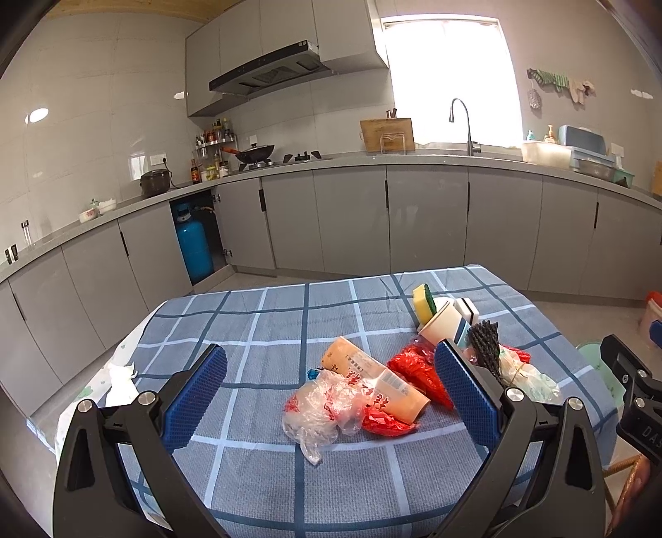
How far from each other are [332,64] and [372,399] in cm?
184.8

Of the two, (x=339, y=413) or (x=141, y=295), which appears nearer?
(x=339, y=413)

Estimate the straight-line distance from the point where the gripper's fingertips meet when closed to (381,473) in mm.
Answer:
209

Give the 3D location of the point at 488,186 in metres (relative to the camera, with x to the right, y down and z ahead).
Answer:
(0.794, -0.421, 1.035)

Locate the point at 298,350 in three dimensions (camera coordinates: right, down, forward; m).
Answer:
(-0.051, 0.136, 0.423)

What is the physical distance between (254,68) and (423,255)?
165.4 centimetres

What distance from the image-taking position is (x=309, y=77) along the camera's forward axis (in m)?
1.591

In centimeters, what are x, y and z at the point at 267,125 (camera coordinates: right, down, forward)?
(-53.8, -128.8, 195.2)

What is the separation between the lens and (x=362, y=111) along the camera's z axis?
63.56 inches

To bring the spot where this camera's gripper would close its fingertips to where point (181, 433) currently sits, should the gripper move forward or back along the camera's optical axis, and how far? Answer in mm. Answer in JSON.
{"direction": "back", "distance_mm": 67}

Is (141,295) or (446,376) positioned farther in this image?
(141,295)

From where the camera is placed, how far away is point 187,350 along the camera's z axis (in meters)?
0.428

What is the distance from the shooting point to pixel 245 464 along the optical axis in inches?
9.02

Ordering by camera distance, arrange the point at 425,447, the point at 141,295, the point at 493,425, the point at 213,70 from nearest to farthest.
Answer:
the point at 493,425
the point at 425,447
the point at 141,295
the point at 213,70

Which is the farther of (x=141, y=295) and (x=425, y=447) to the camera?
(x=141, y=295)

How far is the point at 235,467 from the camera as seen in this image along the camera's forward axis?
0.223 meters

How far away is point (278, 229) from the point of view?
1671 mm

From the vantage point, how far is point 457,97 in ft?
4.233

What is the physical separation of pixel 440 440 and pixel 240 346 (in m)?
0.367

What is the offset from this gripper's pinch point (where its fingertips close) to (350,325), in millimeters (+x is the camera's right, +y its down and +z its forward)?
(41, 65, 335)

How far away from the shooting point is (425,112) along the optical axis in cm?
143.7

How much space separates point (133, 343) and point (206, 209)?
64.72 inches

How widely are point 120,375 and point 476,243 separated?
149.0 cm

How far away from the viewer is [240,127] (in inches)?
81.12

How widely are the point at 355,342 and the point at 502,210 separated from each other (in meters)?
1.130

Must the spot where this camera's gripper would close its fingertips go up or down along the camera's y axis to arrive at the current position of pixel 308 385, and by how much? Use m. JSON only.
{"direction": "down", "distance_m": 0.097}

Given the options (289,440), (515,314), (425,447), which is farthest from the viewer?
(515,314)
